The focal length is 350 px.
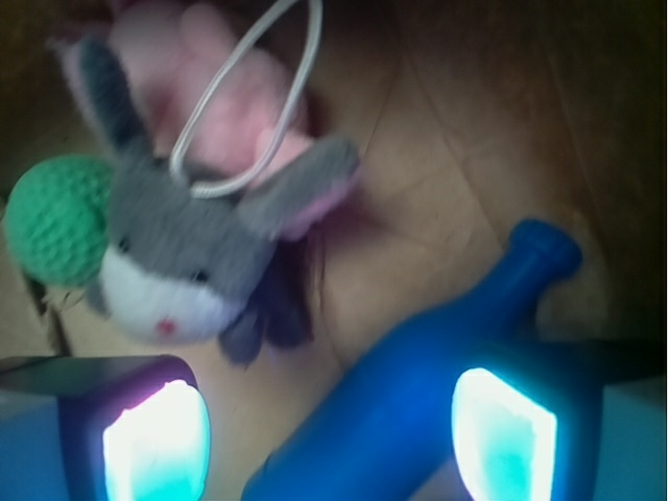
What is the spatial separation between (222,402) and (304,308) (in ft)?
0.163

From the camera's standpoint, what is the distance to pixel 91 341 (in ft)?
0.461

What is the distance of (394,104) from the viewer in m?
0.130

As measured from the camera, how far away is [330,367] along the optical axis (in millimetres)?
132

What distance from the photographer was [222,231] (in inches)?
3.54

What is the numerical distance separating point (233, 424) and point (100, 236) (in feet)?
0.280

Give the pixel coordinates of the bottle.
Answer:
(418, 386)

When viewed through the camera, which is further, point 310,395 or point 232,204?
point 310,395

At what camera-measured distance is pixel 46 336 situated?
0.141 m

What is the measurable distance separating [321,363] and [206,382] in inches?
1.84

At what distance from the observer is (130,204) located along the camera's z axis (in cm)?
8.8

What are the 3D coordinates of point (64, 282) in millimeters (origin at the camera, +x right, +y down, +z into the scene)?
(-84, 9, 109)

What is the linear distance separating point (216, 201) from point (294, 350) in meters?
0.069

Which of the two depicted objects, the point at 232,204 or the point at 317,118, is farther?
the point at 317,118

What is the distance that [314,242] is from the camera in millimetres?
132

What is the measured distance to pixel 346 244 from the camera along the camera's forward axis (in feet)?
0.431

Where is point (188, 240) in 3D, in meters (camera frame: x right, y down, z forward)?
(-0.033, -0.004, 0.089)

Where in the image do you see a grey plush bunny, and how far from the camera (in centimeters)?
(177, 251), 8.8 centimeters
